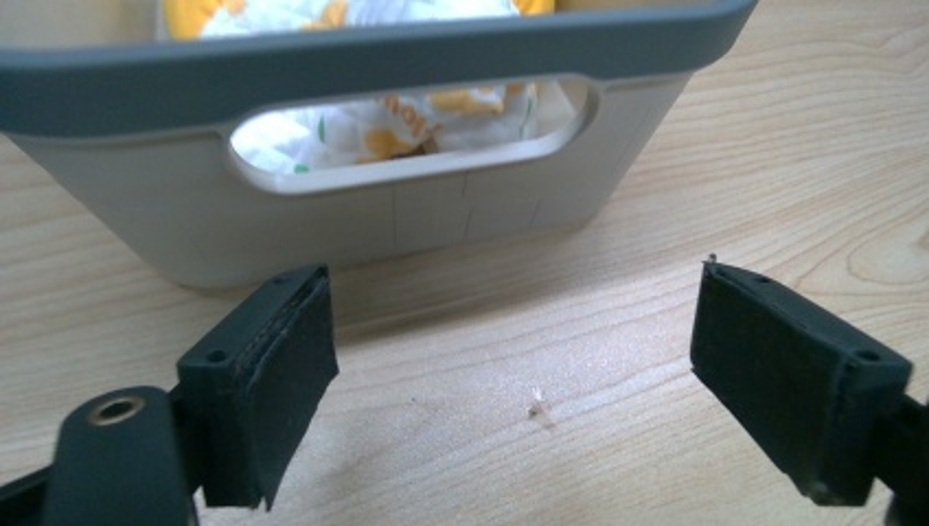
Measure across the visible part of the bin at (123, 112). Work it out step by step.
True span ≈ 15.0 cm
Edge pixels: (16, 143), (645, 143)
Apparent span = 645 - 16 = 629 px
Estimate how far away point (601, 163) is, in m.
0.144
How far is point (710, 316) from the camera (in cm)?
9.0
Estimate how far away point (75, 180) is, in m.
0.100
